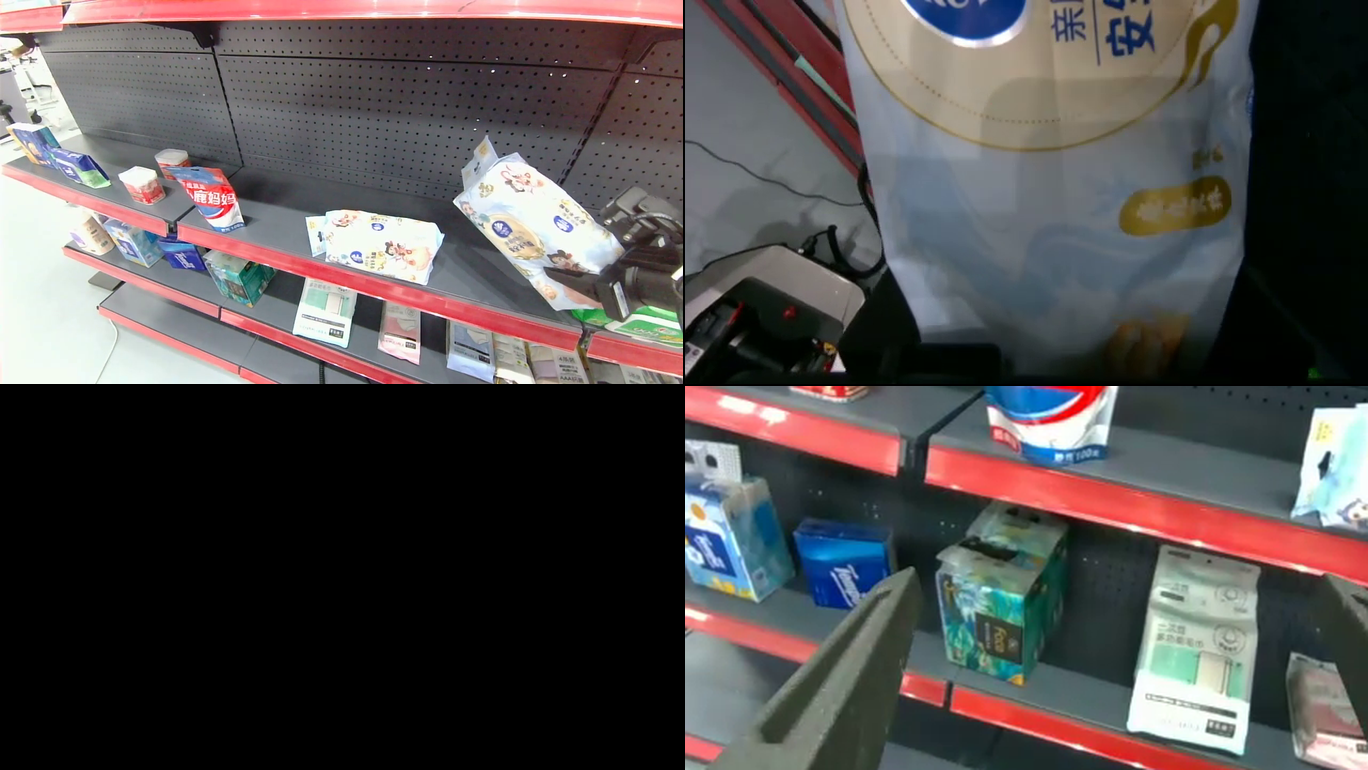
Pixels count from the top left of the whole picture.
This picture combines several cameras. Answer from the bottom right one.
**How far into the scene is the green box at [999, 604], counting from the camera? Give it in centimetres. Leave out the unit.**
72.2

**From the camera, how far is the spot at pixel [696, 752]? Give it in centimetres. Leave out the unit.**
141.1

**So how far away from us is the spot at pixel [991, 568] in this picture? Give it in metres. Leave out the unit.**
0.728

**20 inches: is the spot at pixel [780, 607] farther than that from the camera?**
Yes

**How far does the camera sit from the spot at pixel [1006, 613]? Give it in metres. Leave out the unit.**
0.731

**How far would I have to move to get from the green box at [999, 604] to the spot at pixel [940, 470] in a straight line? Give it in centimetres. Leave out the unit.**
22.2

